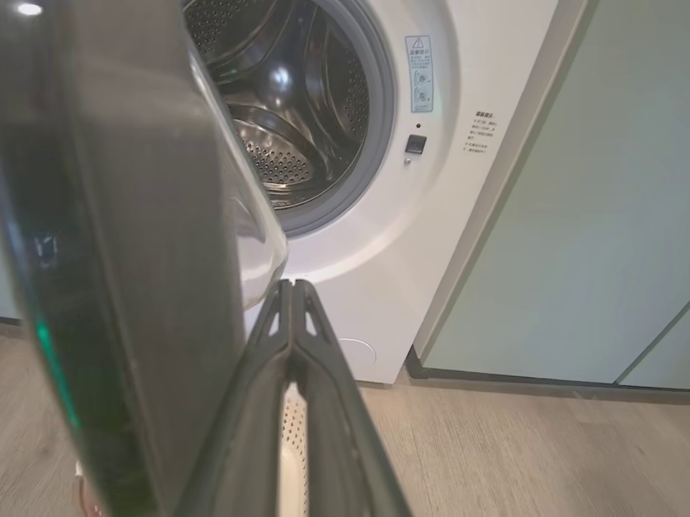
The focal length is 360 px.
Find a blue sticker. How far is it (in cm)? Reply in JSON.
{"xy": [417, 42], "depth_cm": 37.4}
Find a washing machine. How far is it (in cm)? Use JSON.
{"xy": [370, 85], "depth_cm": 40.1}
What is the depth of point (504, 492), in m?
0.569
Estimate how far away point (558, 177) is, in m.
0.444
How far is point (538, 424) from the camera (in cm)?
69.1
